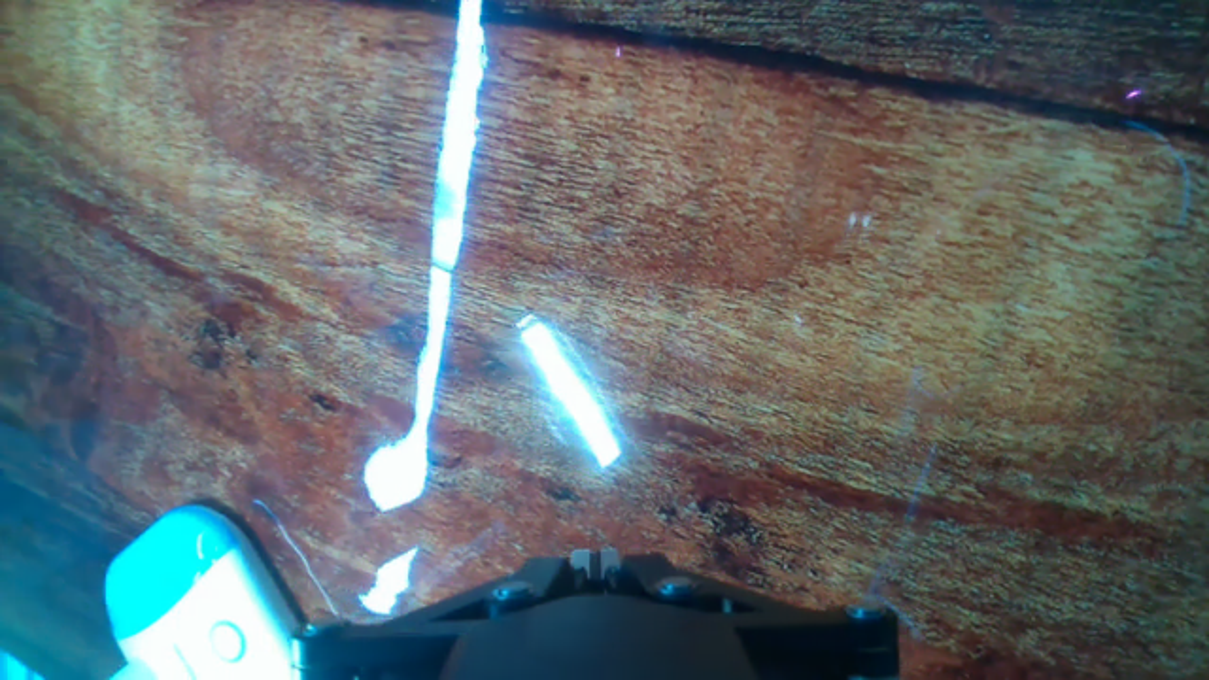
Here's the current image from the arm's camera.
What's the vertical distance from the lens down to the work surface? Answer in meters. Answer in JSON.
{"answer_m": 0.330}

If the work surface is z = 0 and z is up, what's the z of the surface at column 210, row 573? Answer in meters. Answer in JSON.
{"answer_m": 0.023}

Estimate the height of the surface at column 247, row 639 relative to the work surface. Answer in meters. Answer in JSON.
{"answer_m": 0.025}

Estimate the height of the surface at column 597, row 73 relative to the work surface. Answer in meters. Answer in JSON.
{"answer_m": 0.000}

